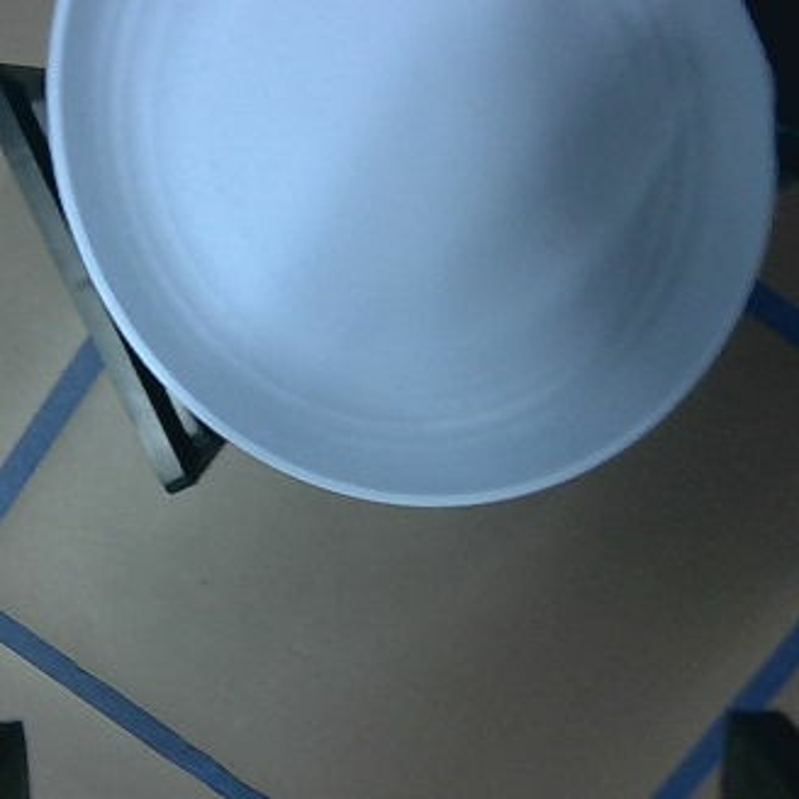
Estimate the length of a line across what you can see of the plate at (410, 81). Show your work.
Physical size ≈ 17.5 cm
Opposite edges: (52, 125), (770, 125)
Size in pixels = 770 − 52 = 718 px
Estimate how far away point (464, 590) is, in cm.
37.4
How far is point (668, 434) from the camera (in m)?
0.360
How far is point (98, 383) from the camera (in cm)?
37.1
